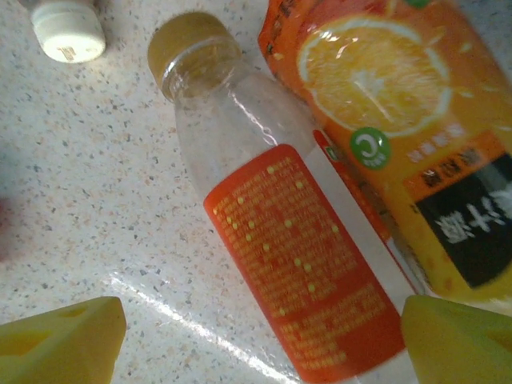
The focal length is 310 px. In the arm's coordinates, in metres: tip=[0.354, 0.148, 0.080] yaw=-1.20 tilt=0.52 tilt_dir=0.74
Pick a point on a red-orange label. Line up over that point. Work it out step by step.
Red-orange label: pixel (308, 272)
Spot straight below the gripper: (268, 299)
Gap right in the image ~ 0.013 m
Gap up in the image ~ 0.011 m
Image right, in the arm's axes = (cos(yaw), sin(yaw)) = (cos(-1.20), sin(-1.20)) = (0.362, -0.932)
Image up, in the arm's axes = (-sin(yaw), cos(yaw)) = (0.932, 0.362)
Move = gap right * image right + gap up * image up = 0.013 * (0.362, -0.932) + 0.011 * (0.932, 0.362) = (0.015, -0.008) m
Goal = tip + move = (0.354, 0.148) + (0.015, -0.008) = (0.369, 0.140) m
Length of the move = sqrt(0.015**2 + (-0.008)**2) = 0.017 m
Lined up before the move (within 0.02 m)? 0.017 < 0.02, so yes
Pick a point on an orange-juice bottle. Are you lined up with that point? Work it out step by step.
Orange-juice bottle: pixel (400, 120)
Spot straight below the gripper: (268, 299)
Gap right in the image ~ 0.042 m
Gap up in the image ~ 0.058 m
Image right, in the arm's axes = (cos(yaw), sin(yaw)) = (cos(-1.20), sin(-1.20)) = (0.362, -0.932)
Image up, in the arm's axes = (-sin(yaw), cos(yaw)) = (0.932, 0.362)
Move = gap right * image right + gap up * image up = 0.042 * (0.362, -0.932) + 0.058 * (0.932, 0.362) = (0.069, -0.018) m
Goal = tip + move = (0.354, 0.148) + (0.069, -0.018) = (0.423, 0.130) m
Length of the move = sqrt(0.069**2 + (-0.018)**2) = 0.071 m
Lined up (within 0.02 m)? 0.071 >= 0.02, so no
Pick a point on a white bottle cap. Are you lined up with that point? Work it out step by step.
White bottle cap: pixel (68, 32)
Spot straight below the gripper: (268, 299)
Gap right in the image ~ -0.110 m
Gap up in the image ~ 0.121 m
Image right, in the arm's axes = (cos(yaw), sin(yaw)) = (cos(-1.20), sin(-1.20)) = (0.362, -0.932)
Image up, in the arm's axes = (-sin(yaw), cos(yaw)) = (0.932, 0.362)
Move = gap right * image right + gap up * image up = -0.110 * (0.362, -0.932) + 0.121 * (0.932, 0.362) = (0.073, 0.146) m
Goal = tip + move = (0.354, 0.148) + (0.073, 0.146) = (0.427, 0.294) m
Length of the move = sqrt(0.073**2 + 0.146**2) = 0.163 m
Lined up (within 0.02 m)? 0.163 >= 0.02, so no
